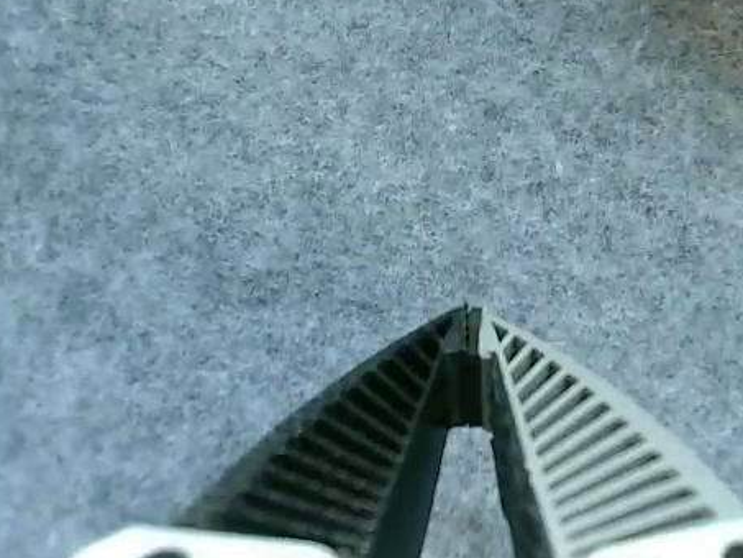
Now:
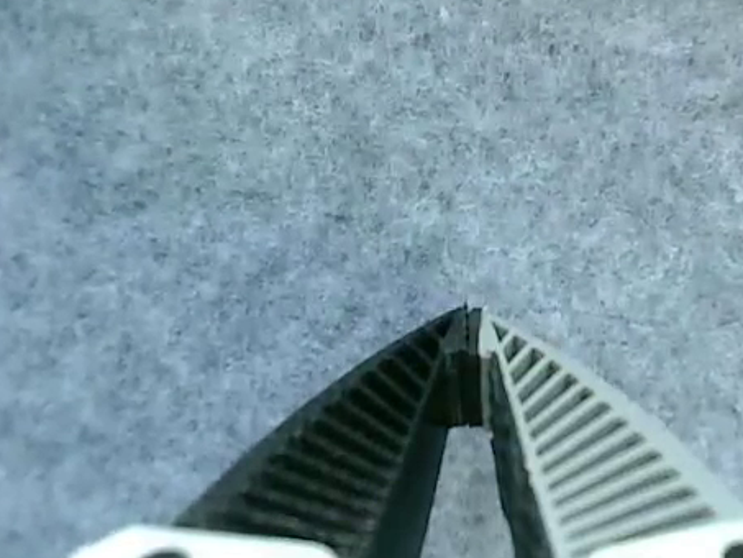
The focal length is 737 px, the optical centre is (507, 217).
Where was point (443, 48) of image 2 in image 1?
[553, 196]
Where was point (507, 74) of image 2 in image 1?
[607, 227]
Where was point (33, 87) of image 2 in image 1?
[185, 182]
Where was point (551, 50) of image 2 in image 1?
[649, 210]
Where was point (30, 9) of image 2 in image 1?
[194, 113]
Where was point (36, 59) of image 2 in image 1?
[192, 158]
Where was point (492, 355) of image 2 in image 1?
on the gripper
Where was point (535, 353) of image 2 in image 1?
on the gripper
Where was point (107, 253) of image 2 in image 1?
[224, 341]
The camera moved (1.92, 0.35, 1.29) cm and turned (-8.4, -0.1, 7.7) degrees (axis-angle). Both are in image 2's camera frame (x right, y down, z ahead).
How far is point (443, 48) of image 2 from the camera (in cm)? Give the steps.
Same point in image 1: (553, 196)
Lens distortion: small
Corrected for the turn = (553, 196) rotated by (8.4, 0.1, -7.7) degrees = (544, 81)
Shift in x = 544 - 443 = 101 px
Pixels from centre = 544 - 507 = 37 px
Depth = (focal length * move right - pixels from centre * move ahead) / shift = (737 * 1.92 - 37 * 1.29) / 101 = (1415.04 - 47.73) / 101 = 1367.31 / 101 = 13.5 cm
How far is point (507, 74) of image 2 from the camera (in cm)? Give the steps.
Same point in image 1: (607, 227)
Lens distortion: small
Corrected for the turn = (607, 227) rotated by (8.4, 0.1, -7.7) degrees = (602, 105)
Shift in x = 602 - 507 = 95 px
Pixels from centre = 602 - 507 = 95 px
Depth = (focal length * move right - pixels from centre * move ahead) / shift = (737 * 1.92 - 95 * 1.29) / 95 = (1415.04 - 122.55) / 95 = 1292.49 / 95 = 13.6 cm
